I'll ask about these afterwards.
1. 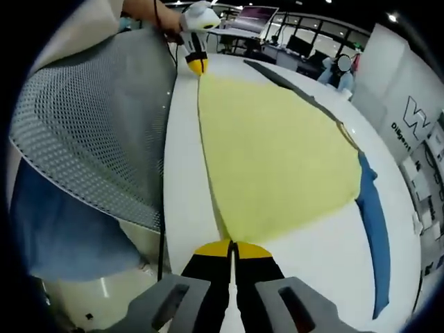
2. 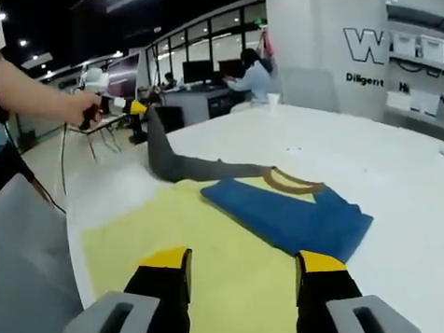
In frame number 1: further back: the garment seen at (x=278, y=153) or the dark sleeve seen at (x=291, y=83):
the dark sleeve
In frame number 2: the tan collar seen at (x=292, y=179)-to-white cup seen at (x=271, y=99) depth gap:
597 mm
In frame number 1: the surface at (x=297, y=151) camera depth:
216 mm
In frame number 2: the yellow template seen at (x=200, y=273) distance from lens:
232 mm
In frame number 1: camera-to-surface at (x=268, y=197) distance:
162 mm
